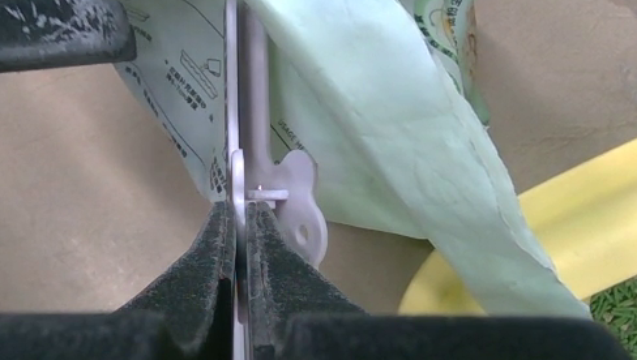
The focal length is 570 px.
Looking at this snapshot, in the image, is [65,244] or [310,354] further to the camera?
[65,244]

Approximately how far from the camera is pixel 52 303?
0.990 ft

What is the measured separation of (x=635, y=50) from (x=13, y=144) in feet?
1.135

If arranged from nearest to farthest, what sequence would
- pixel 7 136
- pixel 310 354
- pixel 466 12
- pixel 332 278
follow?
pixel 310 354 < pixel 466 12 < pixel 332 278 < pixel 7 136

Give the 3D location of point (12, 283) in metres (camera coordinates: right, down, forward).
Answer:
(-0.175, 0.060, 0.306)

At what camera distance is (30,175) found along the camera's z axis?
1.042 feet

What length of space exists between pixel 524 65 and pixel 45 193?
0.274 m

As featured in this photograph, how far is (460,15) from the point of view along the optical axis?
23.2 cm

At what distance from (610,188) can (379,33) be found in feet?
0.439

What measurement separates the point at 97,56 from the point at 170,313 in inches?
3.08

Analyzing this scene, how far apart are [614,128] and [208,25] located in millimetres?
210

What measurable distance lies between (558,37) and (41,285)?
0.310 m

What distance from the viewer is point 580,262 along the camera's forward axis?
187 millimetres

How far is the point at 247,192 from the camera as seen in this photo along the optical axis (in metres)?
0.149

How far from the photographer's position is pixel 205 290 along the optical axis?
86mm

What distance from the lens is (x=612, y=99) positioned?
0.298m

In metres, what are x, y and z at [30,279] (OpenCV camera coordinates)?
(-0.163, 0.057, 0.306)

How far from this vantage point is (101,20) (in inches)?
4.98

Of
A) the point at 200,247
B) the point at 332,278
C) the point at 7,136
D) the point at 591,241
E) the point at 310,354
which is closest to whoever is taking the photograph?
the point at 310,354

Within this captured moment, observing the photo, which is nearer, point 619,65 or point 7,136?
point 619,65

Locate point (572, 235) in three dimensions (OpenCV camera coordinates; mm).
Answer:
(80, 17, 192)

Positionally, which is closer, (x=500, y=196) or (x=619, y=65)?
(x=500, y=196)

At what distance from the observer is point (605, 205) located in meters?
0.197
